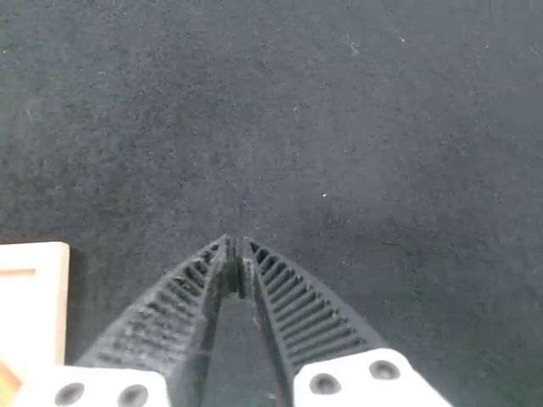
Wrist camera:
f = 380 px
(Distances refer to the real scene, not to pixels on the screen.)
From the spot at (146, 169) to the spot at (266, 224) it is 0.06m.
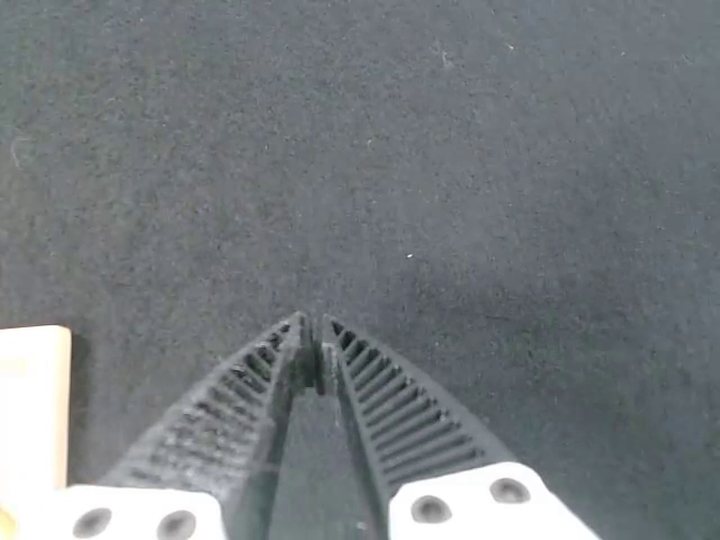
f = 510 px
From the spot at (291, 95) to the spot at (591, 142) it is 0.12m.
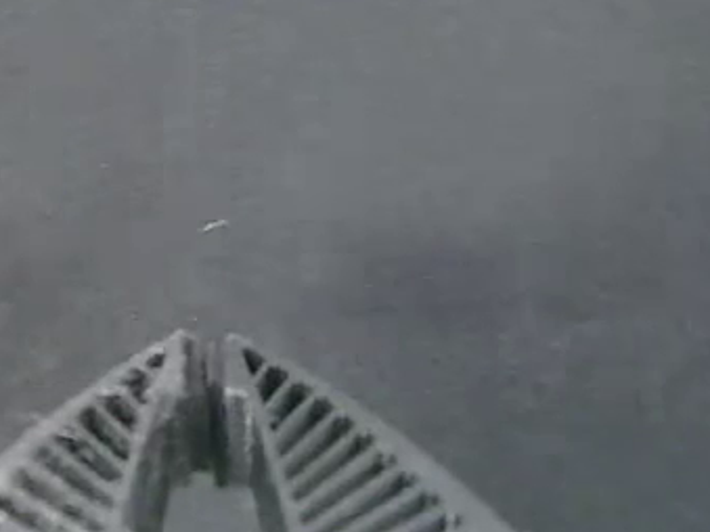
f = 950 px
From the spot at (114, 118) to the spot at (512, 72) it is 0.08m.
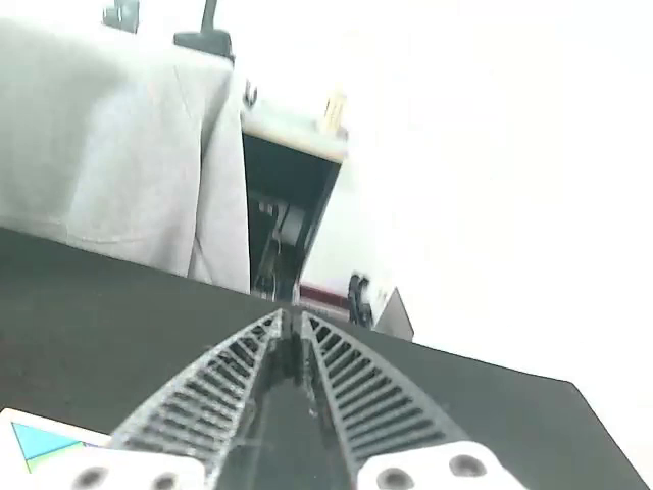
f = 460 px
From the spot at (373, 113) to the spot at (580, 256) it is 0.92m.
